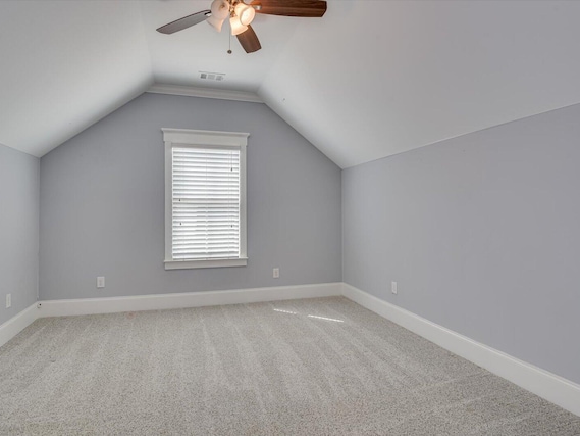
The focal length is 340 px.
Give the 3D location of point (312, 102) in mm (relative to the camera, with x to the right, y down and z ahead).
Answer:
(251, -1304, 3824)

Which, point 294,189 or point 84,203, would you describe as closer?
point 84,203

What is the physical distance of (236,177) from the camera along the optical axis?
4.42 metres

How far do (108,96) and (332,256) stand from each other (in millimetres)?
3384

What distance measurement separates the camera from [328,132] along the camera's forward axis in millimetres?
4176

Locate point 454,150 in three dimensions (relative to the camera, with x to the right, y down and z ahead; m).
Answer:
(1.41, -0.58, 2.94)

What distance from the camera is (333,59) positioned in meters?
3.01

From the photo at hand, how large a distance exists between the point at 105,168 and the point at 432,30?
362 centimetres

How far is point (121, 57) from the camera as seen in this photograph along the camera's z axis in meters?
2.95

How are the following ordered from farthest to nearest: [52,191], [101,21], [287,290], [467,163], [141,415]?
[287,290] > [52,191] > [467,163] > [101,21] > [141,415]

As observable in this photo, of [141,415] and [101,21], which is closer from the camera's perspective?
[141,415]

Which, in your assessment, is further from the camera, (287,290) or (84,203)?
(287,290)

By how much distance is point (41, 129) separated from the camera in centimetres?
314

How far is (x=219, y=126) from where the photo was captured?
435 centimetres

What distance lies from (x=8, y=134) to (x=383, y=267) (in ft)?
12.9

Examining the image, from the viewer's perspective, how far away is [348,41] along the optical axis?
2725mm

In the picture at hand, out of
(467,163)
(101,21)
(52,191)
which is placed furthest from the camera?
(52,191)

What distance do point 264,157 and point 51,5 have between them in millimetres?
2856

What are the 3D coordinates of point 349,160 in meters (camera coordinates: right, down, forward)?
(0.78, -0.76, 4.52)

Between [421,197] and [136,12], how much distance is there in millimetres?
2921

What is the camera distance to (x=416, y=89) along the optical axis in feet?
8.91

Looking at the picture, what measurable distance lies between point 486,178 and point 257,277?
2.91 m

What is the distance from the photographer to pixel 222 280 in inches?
172
